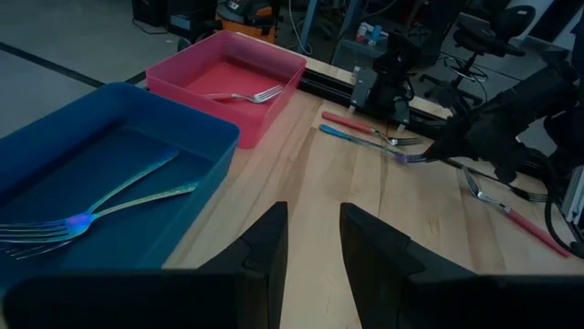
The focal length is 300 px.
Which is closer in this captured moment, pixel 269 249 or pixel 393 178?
pixel 269 249

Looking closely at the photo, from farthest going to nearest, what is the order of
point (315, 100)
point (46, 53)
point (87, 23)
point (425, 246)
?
point (87, 23), point (46, 53), point (315, 100), point (425, 246)

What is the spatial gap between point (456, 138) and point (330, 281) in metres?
0.308

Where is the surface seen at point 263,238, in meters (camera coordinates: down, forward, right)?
(0.018, 0.074, -0.008)

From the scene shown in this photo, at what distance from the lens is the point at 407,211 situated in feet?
1.418

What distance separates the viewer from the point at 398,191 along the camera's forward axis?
18.11 inches

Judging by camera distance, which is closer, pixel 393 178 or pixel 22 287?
pixel 22 287

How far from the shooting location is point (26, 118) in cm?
150.6

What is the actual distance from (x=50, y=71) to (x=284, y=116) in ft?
6.685

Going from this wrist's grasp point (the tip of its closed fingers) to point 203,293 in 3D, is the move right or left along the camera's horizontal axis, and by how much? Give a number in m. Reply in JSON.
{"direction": "left", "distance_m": 0.021}

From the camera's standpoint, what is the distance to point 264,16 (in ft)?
6.738

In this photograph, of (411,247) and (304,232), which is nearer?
(411,247)

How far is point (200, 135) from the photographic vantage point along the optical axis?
1.292 feet

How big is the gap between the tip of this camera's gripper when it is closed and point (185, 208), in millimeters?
198

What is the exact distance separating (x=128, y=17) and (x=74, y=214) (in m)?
2.980

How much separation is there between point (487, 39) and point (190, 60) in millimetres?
3012

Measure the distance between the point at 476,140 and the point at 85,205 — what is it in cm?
49.9

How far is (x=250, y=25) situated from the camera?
2.009m

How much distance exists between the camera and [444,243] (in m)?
0.403

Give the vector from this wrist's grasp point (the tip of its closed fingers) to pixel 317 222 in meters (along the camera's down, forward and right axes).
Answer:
(0.052, 0.269, 0.019)

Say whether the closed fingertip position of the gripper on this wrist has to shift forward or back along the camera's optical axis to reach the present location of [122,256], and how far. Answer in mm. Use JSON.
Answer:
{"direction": "forward", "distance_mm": 177}

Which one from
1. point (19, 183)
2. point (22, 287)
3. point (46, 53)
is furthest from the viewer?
point (46, 53)

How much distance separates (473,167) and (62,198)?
639 mm

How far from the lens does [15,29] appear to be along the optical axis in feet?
6.763

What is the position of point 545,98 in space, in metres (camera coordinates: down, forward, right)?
(-0.090, 0.381, 0.328)

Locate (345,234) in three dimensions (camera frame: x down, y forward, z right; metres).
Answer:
(0.022, 0.097, 0.017)

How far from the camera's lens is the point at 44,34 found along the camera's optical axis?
6.913 feet
